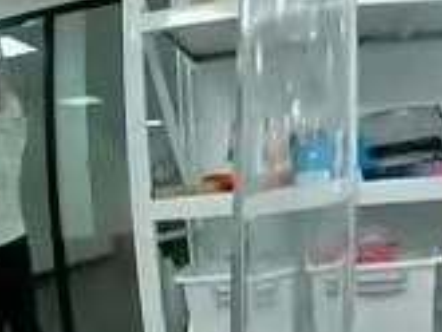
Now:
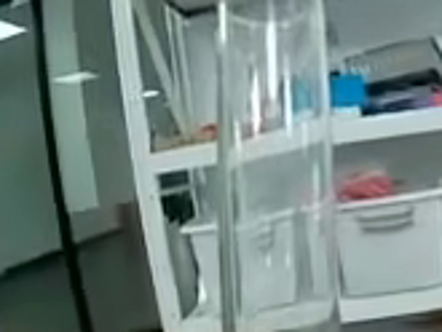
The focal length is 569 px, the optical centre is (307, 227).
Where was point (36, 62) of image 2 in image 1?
[43, 82]
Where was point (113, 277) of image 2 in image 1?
[103, 303]
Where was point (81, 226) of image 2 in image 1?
[75, 250]
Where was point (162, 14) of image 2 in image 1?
[172, 58]
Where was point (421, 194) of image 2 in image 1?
[415, 261]
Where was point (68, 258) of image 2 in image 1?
[59, 279]
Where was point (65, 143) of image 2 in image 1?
[66, 169]
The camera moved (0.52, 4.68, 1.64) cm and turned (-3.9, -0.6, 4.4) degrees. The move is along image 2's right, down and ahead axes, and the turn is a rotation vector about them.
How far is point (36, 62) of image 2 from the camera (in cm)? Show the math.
Match in image 1: (43, 82)
Lens distortion: too large to triangulate
Depth ≈ 315.6 cm
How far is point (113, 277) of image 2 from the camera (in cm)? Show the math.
Match in image 1: (103, 303)
Lens distortion: too large to triangulate
Depth ≈ 331.7 cm
